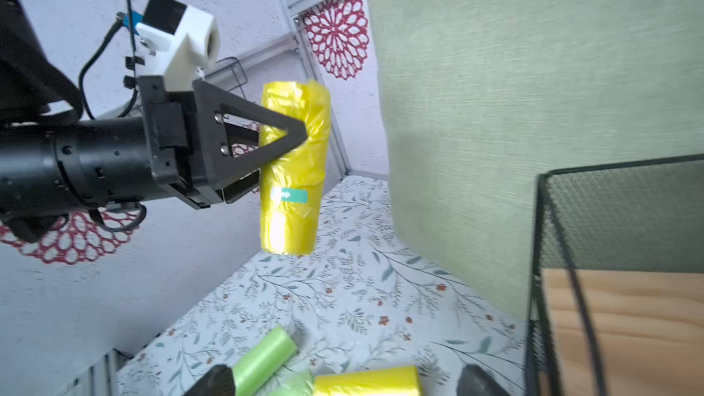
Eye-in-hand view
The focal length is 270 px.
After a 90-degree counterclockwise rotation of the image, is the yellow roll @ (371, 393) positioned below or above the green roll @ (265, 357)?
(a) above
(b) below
(a)
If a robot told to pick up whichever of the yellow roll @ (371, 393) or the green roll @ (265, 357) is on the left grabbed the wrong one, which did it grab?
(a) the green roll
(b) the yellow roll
(b)
